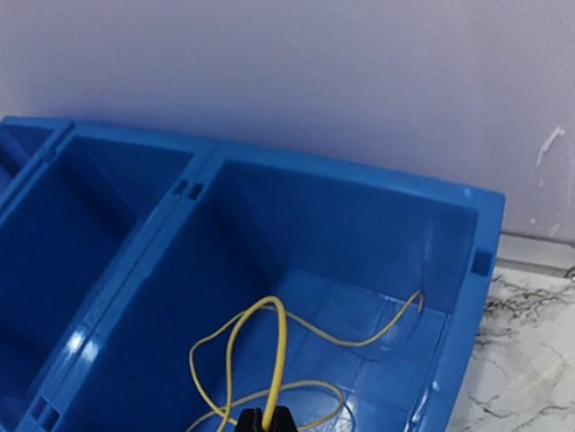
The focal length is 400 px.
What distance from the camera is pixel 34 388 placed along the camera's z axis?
271mm

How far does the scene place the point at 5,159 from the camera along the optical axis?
0.355m

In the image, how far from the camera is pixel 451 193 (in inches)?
6.54

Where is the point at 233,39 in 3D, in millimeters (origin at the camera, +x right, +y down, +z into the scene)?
(-30, -103, 218)

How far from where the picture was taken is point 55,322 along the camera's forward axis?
0.292 metres

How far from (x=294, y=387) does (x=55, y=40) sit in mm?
309

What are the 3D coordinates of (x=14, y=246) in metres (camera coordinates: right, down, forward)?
(-0.202, 0.023, 0.251)

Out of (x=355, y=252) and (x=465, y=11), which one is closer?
(x=465, y=11)

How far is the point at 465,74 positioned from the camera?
0.186 meters

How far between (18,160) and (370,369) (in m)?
0.401

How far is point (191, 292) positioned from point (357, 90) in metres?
0.146

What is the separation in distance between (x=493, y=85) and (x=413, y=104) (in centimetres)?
4.8

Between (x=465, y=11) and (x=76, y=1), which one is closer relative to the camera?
(x=465, y=11)

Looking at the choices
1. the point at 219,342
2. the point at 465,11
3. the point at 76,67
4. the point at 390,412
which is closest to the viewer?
the point at 465,11

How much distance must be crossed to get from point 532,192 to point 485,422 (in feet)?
0.486

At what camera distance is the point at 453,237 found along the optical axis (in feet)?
0.587

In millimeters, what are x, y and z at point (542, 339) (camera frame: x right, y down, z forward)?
(165, 78, 216)

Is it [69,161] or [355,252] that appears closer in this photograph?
[355,252]

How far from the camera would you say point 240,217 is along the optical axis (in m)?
0.236

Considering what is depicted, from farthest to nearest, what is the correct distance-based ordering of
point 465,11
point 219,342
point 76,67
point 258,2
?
point 76,67, point 219,342, point 258,2, point 465,11

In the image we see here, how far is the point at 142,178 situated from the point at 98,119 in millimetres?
101

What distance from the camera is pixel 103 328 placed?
0.165 m

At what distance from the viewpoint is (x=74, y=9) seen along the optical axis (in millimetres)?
228
